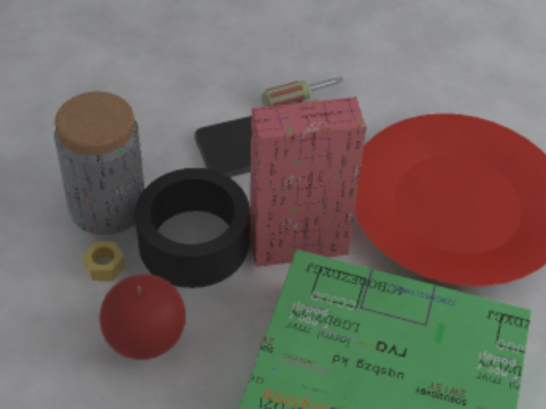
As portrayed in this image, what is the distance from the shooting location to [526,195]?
0.98 metres

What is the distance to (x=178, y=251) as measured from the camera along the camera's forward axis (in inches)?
34.53

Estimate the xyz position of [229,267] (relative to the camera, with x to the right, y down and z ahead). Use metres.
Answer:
(-0.039, 0.057, 0.908)

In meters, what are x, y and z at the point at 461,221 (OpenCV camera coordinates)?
(0.184, 0.016, 0.963)

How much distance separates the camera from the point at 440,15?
1.17 metres

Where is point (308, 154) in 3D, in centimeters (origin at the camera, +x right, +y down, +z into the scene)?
(3.0, -4.1, 81.6)

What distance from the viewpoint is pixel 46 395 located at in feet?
2.76

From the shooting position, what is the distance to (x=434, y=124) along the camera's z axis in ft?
3.38

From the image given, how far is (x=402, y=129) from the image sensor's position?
3.352ft

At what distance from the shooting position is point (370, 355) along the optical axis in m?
0.80

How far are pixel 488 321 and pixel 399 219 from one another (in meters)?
0.17

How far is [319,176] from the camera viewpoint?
841 mm

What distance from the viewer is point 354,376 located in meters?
0.79

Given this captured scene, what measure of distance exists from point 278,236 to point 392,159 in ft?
0.57

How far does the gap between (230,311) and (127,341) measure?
0.11 metres
